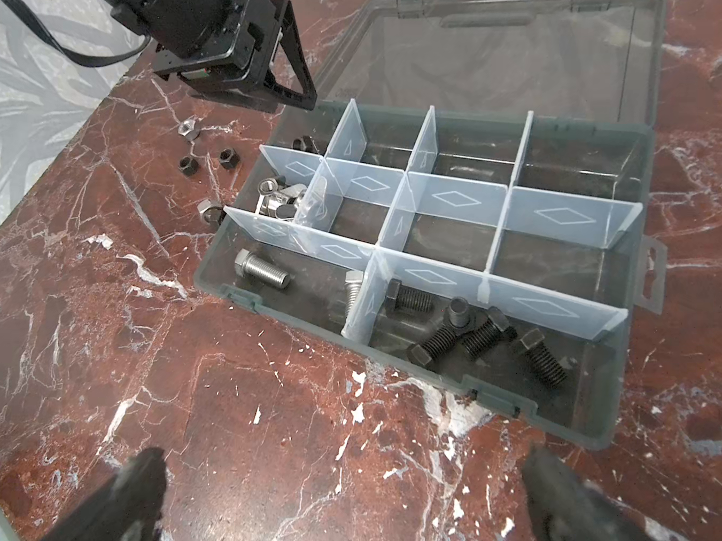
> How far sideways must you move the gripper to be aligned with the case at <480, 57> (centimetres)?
right by 15.0 centimetres
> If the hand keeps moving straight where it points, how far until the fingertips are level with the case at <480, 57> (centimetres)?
about 35.8 centimetres
